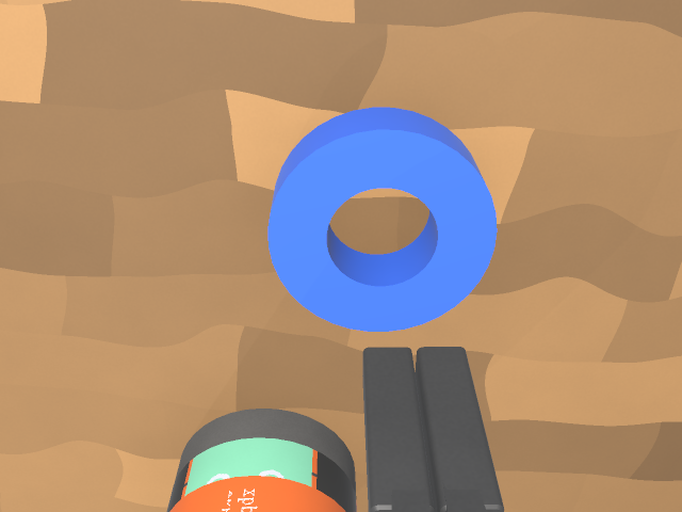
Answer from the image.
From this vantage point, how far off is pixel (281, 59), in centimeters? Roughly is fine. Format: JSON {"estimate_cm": 19}
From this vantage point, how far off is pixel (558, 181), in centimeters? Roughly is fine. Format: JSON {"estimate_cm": 21}
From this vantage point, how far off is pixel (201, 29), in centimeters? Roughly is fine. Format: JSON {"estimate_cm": 18}
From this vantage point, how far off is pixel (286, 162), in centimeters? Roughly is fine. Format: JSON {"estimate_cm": 20}
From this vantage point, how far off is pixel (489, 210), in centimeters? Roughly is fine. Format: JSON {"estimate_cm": 19}
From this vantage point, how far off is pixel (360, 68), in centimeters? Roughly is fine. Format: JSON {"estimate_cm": 19}
